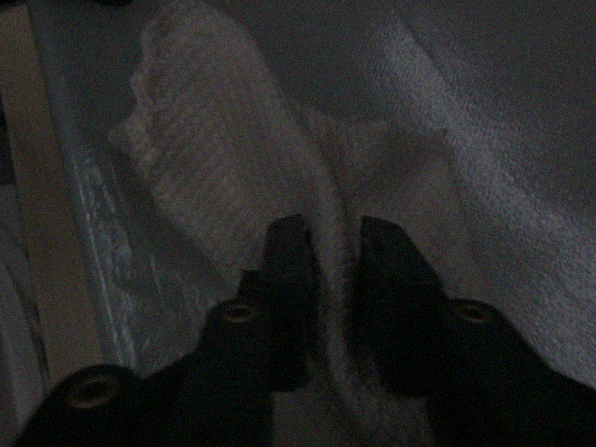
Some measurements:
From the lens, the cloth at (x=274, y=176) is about 0.158 metres away.
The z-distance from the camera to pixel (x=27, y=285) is 0.349 metres.
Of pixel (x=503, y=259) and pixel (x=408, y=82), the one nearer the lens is pixel (x=503, y=259).
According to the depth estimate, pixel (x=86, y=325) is 0.290 metres from the camera.
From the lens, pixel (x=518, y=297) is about 0.279 metres away.
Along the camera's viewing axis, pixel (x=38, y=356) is 0.313 metres out.
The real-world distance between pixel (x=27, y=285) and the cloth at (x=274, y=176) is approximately 0.306 metres.
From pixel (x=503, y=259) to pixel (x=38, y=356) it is 0.359 metres.
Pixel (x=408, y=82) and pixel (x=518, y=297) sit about 0.192 metres from each other.
